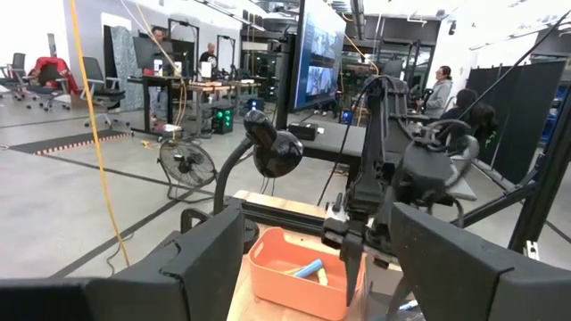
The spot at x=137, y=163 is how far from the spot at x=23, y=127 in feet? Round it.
8
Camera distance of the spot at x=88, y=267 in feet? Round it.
6
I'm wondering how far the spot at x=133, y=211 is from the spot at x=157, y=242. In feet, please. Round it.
2
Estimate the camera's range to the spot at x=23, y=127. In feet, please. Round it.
14
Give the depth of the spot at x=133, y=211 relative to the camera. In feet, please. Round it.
8
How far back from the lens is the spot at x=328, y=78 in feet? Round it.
5
